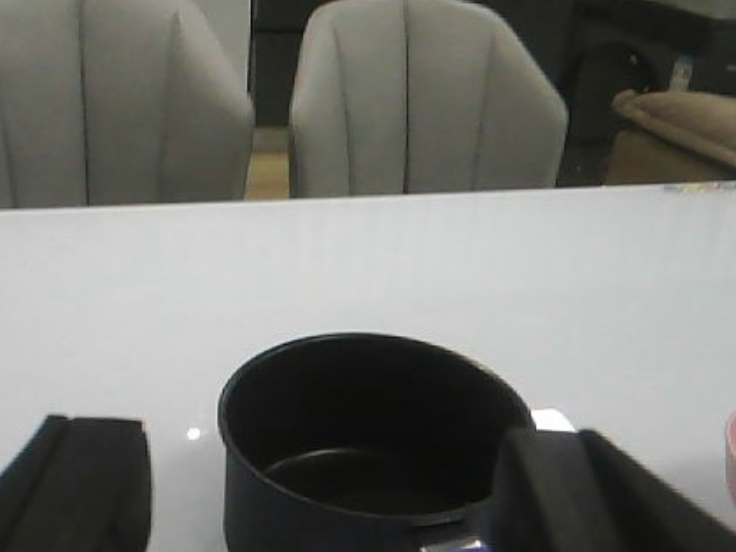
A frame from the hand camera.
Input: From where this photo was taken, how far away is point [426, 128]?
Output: The distance between the lens and point [426, 128] is 145.4 cm.
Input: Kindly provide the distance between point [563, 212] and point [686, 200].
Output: As the crow flies, point [563, 212] to point [686, 200] is 18.8 cm.
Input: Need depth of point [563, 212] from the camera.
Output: The z-distance from the camera to point [563, 212] is 100.5 cm.
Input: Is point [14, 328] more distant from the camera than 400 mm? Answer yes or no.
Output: yes
